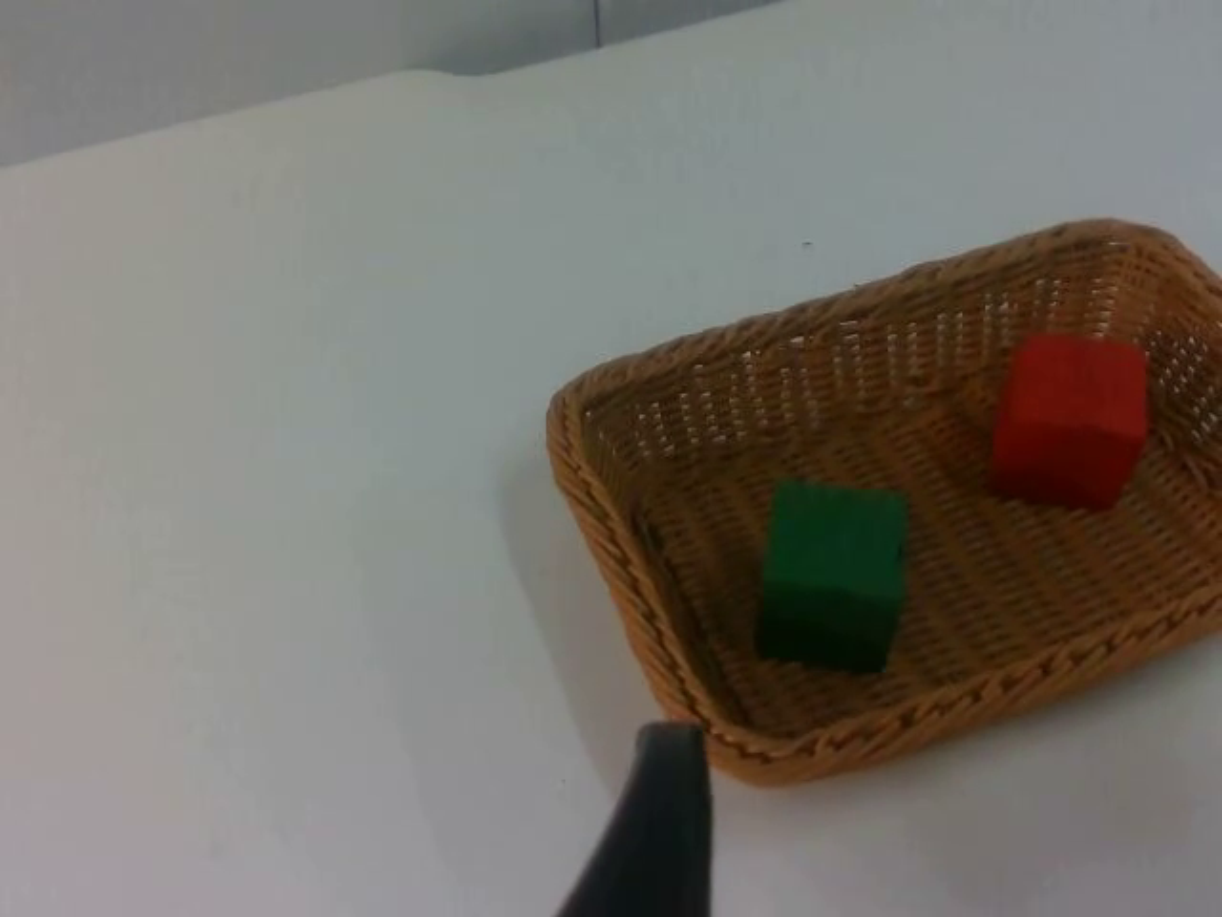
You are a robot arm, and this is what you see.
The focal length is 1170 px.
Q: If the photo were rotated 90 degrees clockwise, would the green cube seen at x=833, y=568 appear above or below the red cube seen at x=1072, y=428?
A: Above.
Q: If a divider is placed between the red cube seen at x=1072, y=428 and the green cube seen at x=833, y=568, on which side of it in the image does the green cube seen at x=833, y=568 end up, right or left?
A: Left.
